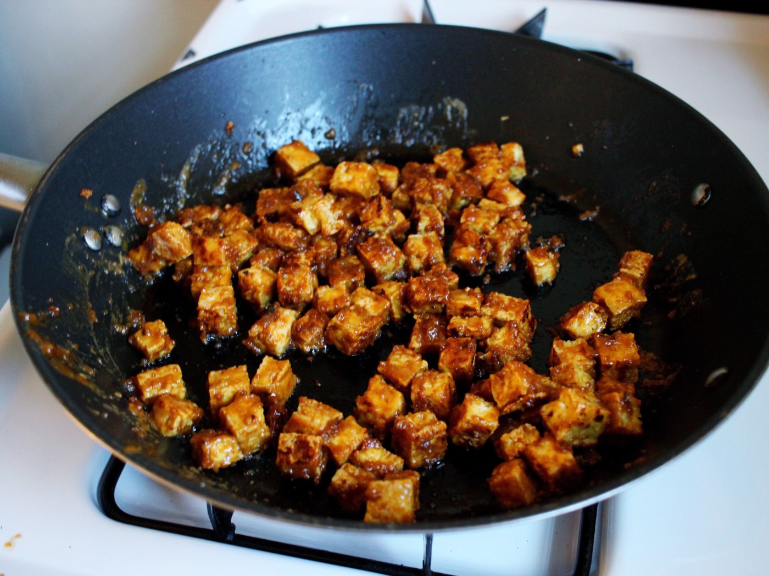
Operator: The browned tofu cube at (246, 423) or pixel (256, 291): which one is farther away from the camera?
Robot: pixel (256, 291)
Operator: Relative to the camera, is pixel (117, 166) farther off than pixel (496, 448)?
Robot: yep
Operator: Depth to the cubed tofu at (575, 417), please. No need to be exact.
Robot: 0.32 metres
